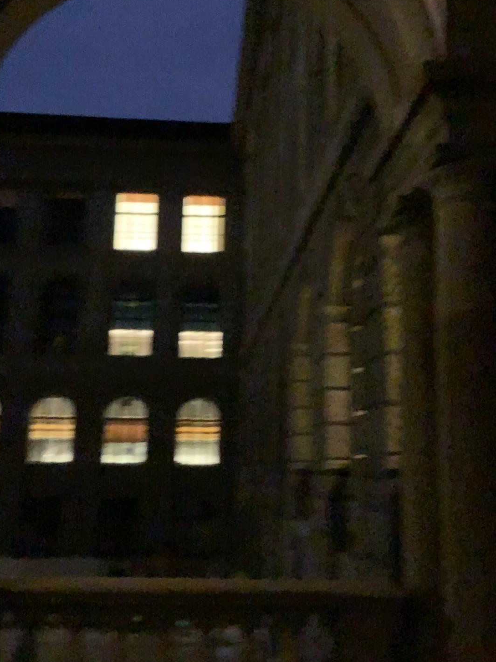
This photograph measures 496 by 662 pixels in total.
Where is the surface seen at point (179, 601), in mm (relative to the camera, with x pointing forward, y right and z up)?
(3868, -350, -1371)

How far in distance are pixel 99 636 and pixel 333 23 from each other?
3.90 meters

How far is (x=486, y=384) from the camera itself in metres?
3.47

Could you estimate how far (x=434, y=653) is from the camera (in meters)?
3.83

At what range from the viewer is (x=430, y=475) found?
3.83 metres

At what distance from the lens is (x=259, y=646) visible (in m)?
3.96

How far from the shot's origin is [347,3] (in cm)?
452

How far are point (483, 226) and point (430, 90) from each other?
768 millimetres

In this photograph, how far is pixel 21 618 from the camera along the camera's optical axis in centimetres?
384

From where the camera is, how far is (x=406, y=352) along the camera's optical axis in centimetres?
424

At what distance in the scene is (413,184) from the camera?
3.93 metres

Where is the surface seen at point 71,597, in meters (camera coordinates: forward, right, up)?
(3.84, -0.90, -1.35)

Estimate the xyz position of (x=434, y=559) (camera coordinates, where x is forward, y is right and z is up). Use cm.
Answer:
(384, 94, -114)

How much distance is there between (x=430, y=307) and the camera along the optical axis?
364 centimetres
